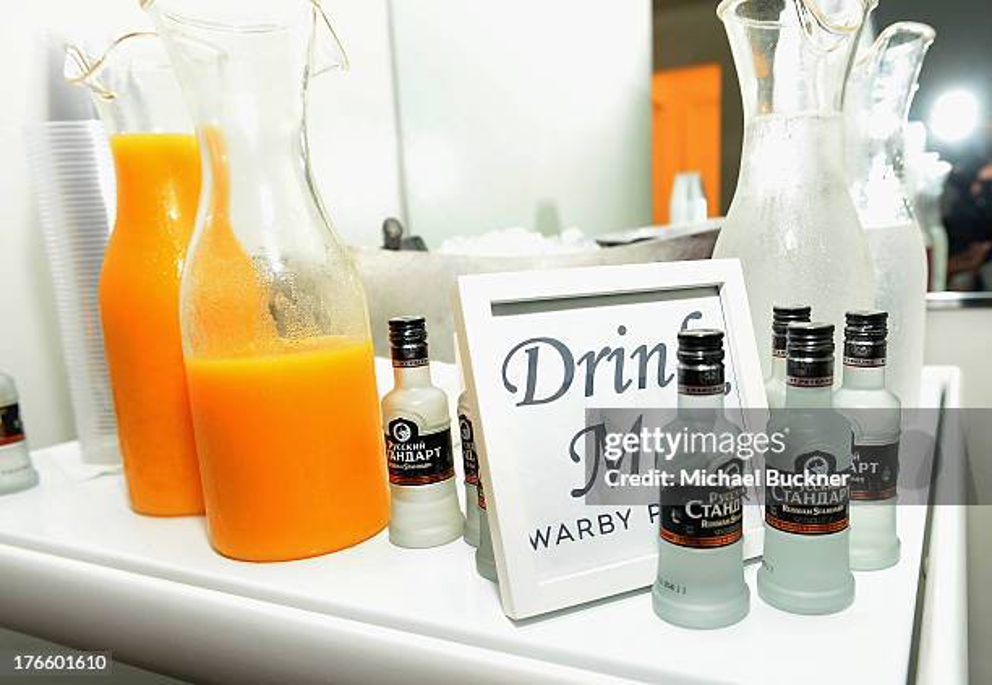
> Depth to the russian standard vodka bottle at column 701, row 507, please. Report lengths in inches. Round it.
13 in
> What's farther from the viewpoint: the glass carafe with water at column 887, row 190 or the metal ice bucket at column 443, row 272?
the metal ice bucket
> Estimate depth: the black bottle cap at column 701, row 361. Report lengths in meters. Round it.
0.31 m
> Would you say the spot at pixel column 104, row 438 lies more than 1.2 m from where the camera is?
no
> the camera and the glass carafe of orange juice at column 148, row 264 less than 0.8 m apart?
yes
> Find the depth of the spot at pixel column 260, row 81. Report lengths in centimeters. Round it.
38 cm
